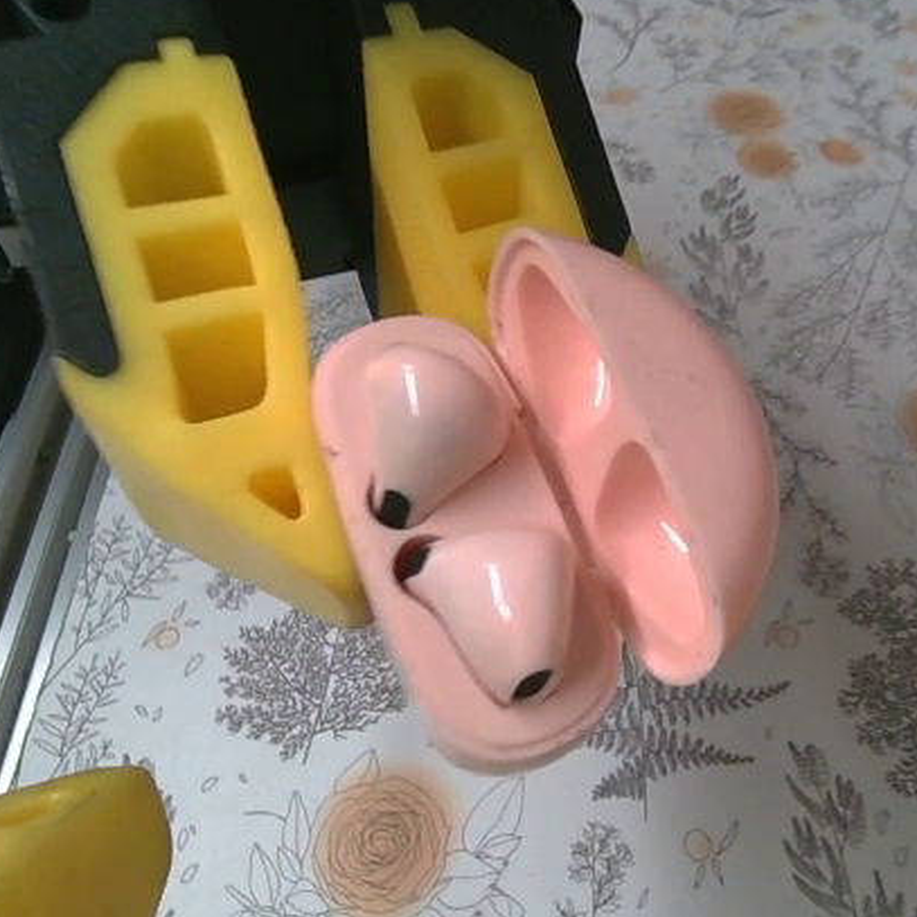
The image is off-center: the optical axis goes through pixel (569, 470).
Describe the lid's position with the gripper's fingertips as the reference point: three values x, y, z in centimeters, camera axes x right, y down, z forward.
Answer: [0.7, -3.8, -1.8]
